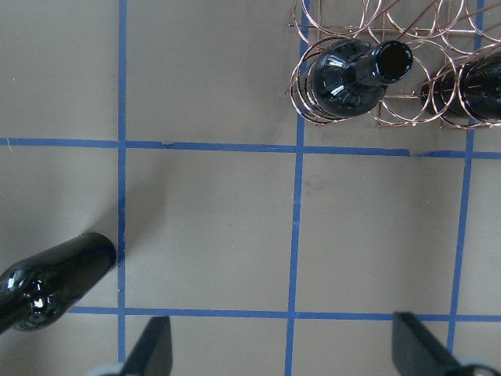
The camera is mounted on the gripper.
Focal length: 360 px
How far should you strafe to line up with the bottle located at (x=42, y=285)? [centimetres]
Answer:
21.7 cm left
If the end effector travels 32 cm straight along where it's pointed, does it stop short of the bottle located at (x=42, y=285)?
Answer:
No
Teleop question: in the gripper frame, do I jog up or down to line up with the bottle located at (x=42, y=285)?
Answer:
Down
